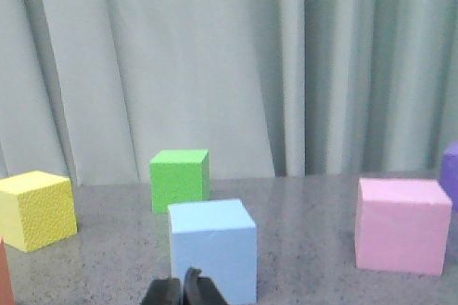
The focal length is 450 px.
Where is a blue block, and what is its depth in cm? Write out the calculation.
Location: (211, 232)
Edges: (171, 255), (256, 250)
Size in pixels = sqrt((256 - 171)^2 + (255 - 250)^2) = 85 px
True size: about 6.1 cm
Depth = focal length * true size / size in pixels = 450 * 6.1 / 85 = 32.3 cm
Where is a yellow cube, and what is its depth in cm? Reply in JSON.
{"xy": [32, 204], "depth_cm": 43.9}
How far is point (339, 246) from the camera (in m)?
0.423
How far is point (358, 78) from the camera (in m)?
0.625
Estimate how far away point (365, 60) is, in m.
0.628
